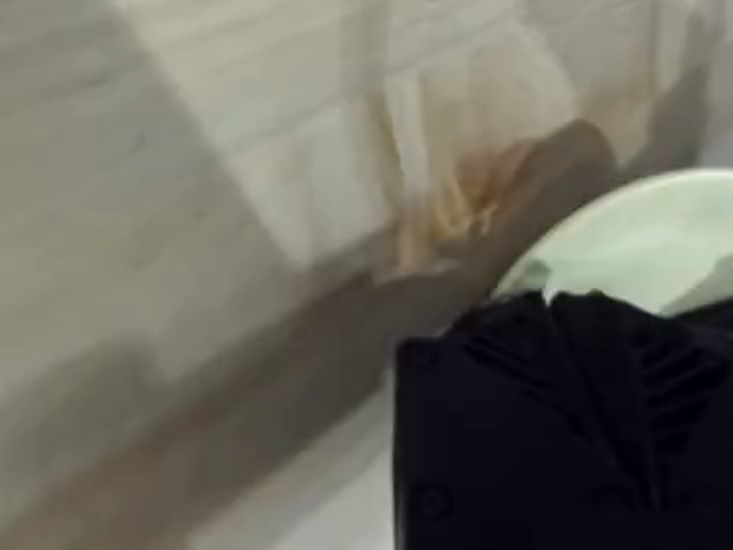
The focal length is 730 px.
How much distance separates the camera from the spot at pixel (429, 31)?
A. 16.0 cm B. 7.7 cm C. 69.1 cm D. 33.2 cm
A. 16.0 cm

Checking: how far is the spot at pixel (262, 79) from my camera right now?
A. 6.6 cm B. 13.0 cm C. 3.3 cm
B. 13.0 cm

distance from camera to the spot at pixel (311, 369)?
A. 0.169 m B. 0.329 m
A. 0.169 m

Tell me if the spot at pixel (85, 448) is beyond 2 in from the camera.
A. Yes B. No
A. Yes

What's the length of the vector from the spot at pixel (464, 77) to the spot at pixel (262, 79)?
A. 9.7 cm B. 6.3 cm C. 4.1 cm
B. 6.3 cm

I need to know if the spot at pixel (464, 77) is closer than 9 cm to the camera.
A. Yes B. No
B. No

